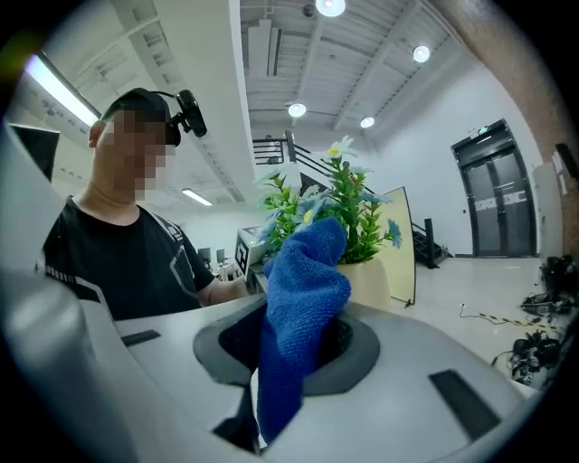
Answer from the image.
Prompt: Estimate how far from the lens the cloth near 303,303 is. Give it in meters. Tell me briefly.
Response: Depth: 0.07 metres.

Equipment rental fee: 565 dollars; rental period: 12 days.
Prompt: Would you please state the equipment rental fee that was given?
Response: 565 dollars

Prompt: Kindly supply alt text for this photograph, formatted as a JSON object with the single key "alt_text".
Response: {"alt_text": "Wide-angle view of a blue cloth in front of a potted flowering plant, with a person in a black shirt standing to the left in a bright indoor space."}

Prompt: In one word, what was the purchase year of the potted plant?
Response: Unknown

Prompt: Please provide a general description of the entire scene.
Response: A blue cloth is in front of the camera, with a potted plant bearing pale flowers just behind it. To the left stands a person in a black shirt and a dark cap, with a device worn on the head. The background is a spacious white room with ceiling lights, a staircase railing and a dark double door.

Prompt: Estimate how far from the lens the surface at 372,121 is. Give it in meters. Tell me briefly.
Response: Roughly 3.71 metres from the viewpoint.

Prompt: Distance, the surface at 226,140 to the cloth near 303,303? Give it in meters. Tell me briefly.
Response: Around 1.86 metres.

